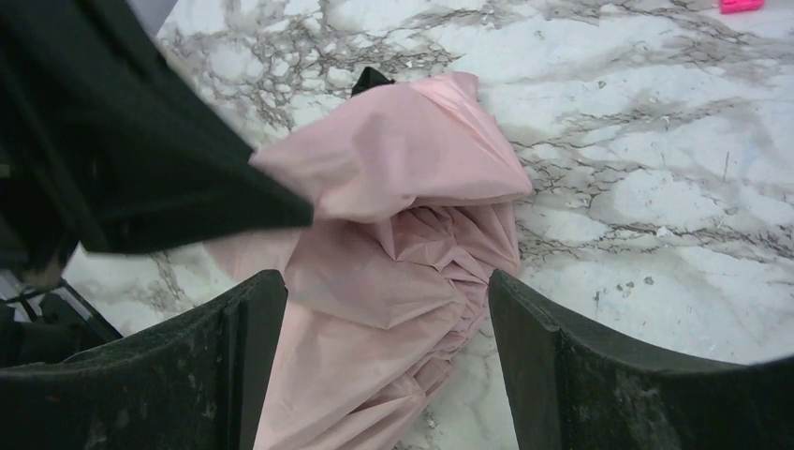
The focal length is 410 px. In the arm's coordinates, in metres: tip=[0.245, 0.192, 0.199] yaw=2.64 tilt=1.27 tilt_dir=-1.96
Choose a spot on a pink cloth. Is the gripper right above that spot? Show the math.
Pink cloth: at (404, 166)
Spot straight below the gripper: (472, 330)
Offset right in the picture ≈ -0.006 m
Offset up in the picture ≈ 0.069 m
Picture right, in the arm's axes = (cos(yaw), sin(yaw)) = (cos(2.64), sin(2.64)) = (-0.877, 0.481)
Picture up, in the arm's axes = (-sin(yaw), cos(yaw)) = (-0.481, -0.877)
Move = offset right × picture right + offset up × picture up = -0.006 × (-0.877, 0.481) + 0.069 × (-0.481, -0.877) = (-0.028, -0.063) m
Target = tip + move = (0.245, 0.192) + (-0.028, -0.063) = (0.217, 0.129) m
Distance to move = √((-0.028)² + (-0.063)²) = 0.069 m
Lined up (within 0.02 m)? 0.069 ≥ 0.02, so no
